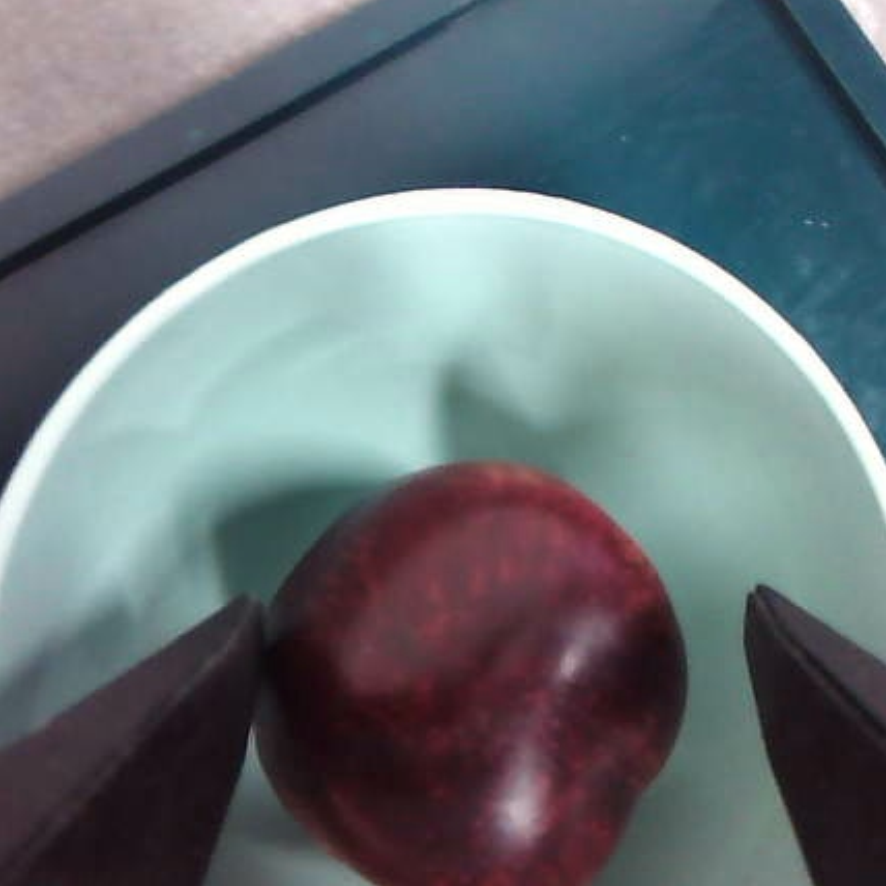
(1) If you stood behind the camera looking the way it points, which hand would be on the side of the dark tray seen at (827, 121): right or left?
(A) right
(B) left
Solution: A
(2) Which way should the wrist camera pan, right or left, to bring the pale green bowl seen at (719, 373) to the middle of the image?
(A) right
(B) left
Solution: A
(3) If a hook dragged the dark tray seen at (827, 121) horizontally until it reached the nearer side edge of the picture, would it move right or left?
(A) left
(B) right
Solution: B
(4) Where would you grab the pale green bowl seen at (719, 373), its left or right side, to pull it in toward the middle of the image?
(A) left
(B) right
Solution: A
